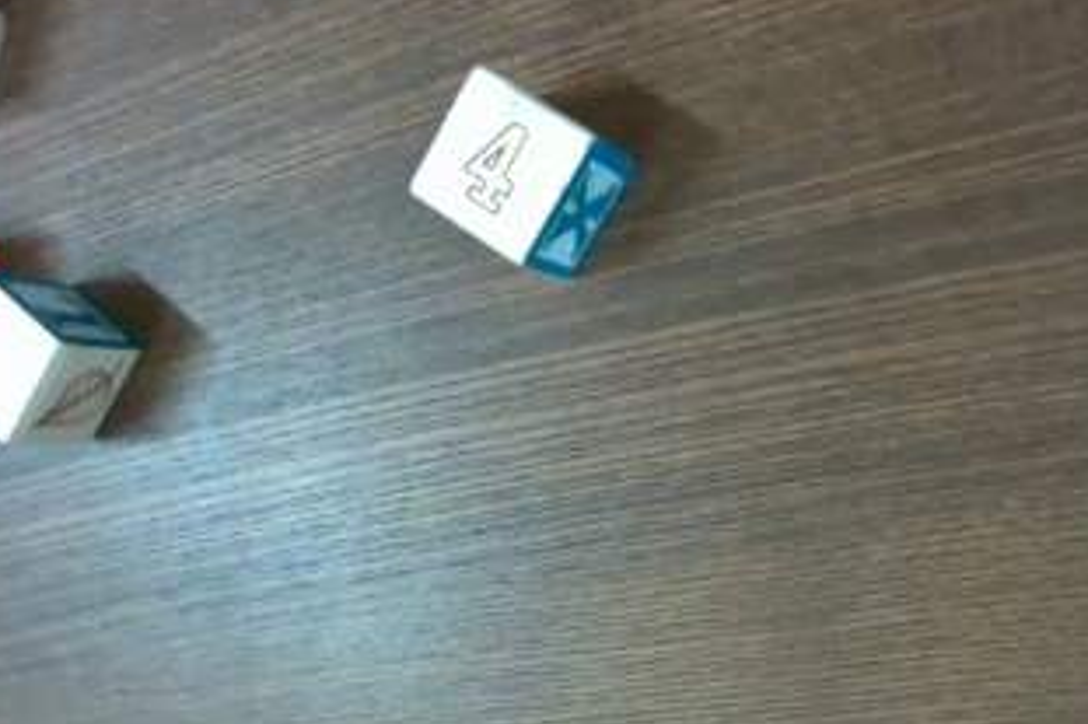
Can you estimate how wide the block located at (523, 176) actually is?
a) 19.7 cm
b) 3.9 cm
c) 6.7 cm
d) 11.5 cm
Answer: b
